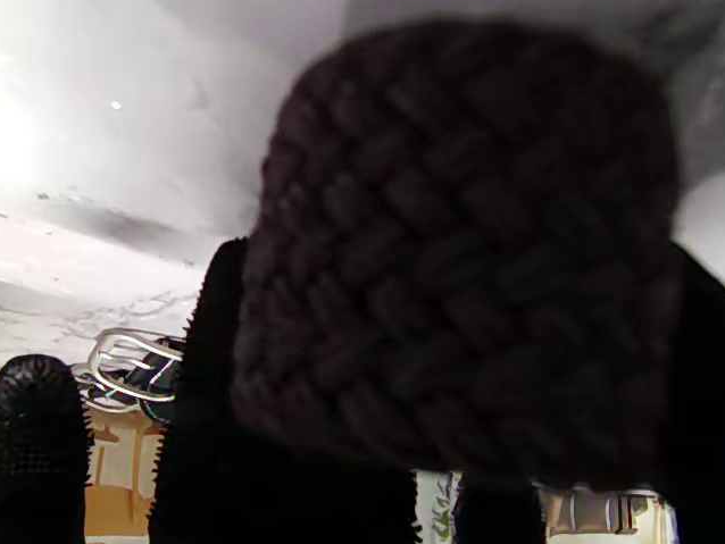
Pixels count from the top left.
**Question:** Check whether the width of the braided strap located at column 461, row 272 is under 20 millimetres.
**Answer:** No

